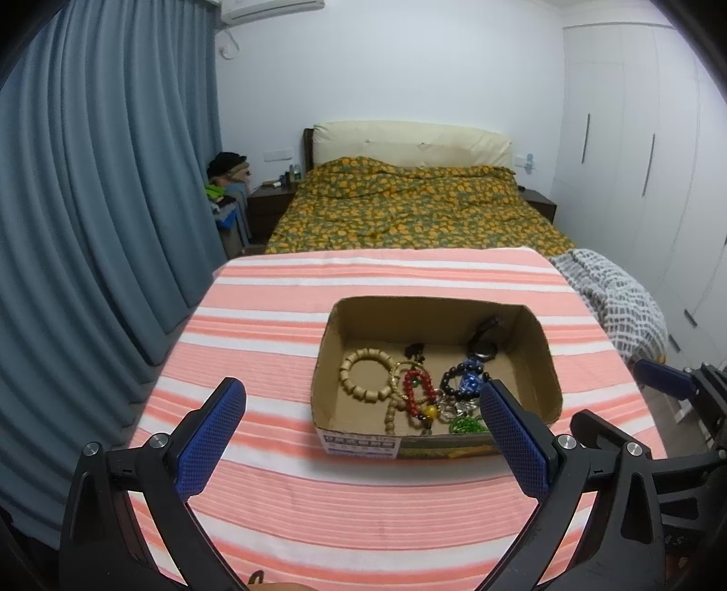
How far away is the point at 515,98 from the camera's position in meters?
1.717

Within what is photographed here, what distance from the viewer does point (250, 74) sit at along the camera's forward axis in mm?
1640

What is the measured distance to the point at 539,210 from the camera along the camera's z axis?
2044mm

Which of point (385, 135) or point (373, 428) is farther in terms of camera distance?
point (385, 135)

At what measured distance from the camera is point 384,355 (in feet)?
1.354

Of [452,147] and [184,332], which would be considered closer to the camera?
[184,332]

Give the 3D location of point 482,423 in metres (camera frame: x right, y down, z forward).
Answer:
(0.164, 0.165, 0.327)

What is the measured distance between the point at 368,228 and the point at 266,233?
1.201m

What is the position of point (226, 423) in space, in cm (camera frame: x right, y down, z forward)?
(-5.1, 4.6, 9.0)

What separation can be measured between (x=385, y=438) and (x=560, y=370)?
343mm

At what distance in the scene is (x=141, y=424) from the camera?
0.311m

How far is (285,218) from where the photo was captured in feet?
5.211

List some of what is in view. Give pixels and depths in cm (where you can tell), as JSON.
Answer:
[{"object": "open cardboard box", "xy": [543, 363], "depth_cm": 31.6}, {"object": "red bead bracelet", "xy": [415, 393]}, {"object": "black watch", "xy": [486, 336], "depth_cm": 41.8}, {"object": "wooden bead bracelet", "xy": [365, 375]}, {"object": "yellow-green cover", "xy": [409, 213], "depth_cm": 161.5}]

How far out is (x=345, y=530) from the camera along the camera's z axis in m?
0.234

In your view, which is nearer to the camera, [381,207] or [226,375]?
[226,375]

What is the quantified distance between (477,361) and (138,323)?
1.534 meters

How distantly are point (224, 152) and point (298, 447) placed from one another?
2.619 metres

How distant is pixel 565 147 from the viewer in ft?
6.091
